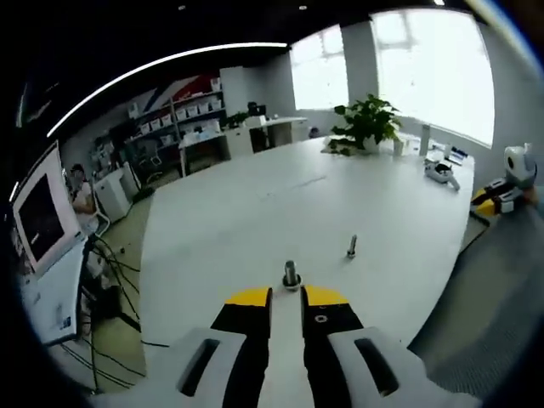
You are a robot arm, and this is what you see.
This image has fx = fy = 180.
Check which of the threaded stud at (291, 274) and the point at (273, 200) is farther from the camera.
point at (273, 200)
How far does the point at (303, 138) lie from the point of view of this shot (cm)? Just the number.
338.5
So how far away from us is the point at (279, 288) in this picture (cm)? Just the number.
32.5
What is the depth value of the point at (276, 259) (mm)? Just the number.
391
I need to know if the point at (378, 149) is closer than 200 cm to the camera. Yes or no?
Yes
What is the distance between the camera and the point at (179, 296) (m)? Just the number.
0.314
